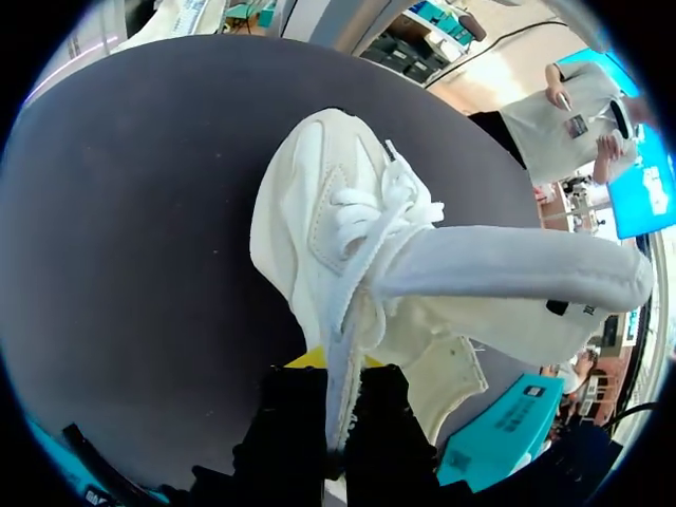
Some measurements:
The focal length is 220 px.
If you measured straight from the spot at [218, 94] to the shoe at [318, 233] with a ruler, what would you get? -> Roughly 22.2 cm.
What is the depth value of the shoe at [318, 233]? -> Roughly 11.1 cm.
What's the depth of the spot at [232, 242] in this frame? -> Roughly 17.0 cm.
